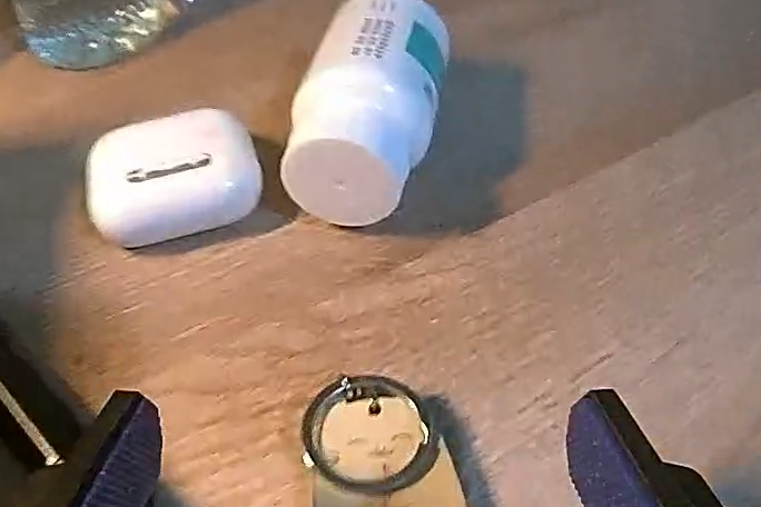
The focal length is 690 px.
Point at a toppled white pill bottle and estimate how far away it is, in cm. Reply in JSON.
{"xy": [369, 97], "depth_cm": 18.5}
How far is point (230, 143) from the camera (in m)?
0.201
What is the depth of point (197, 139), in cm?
20.1
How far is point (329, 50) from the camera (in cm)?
20.5
